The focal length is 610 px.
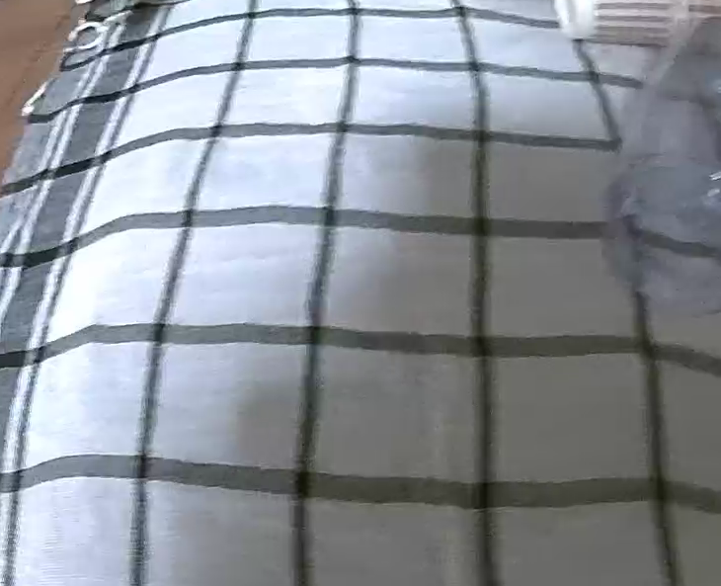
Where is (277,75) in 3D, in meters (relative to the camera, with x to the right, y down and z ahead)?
(-0.044, -0.115, 0.301)

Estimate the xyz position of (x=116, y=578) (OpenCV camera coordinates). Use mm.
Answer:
(-87, 93, 181)

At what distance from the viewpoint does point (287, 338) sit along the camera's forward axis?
8.66 inches

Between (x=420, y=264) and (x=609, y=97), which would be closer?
(x=420, y=264)

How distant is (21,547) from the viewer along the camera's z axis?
0.624ft

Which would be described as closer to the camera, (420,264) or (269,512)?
(269,512)

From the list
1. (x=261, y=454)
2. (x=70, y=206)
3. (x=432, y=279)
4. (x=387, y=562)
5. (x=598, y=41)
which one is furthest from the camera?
(x=598, y=41)

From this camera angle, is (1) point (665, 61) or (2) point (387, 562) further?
(1) point (665, 61)

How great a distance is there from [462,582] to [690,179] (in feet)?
0.482

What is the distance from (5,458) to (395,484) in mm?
158

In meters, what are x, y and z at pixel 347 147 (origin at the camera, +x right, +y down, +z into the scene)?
(-0.007, -0.065, 0.266)

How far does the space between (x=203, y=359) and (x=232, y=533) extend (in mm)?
66

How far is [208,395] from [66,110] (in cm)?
21.6

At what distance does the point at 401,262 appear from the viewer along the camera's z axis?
232 mm

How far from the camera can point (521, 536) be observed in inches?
6.87

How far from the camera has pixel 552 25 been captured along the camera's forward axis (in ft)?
1.014

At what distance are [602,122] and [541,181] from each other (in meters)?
0.054

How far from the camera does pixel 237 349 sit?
0.220 metres

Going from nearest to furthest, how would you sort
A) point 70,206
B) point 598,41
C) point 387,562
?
point 387,562, point 70,206, point 598,41

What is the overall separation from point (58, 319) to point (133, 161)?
3.42 inches

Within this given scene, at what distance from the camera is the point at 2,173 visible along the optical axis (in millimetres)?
306

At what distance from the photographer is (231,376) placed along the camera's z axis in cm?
21.5

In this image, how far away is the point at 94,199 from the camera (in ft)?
0.891
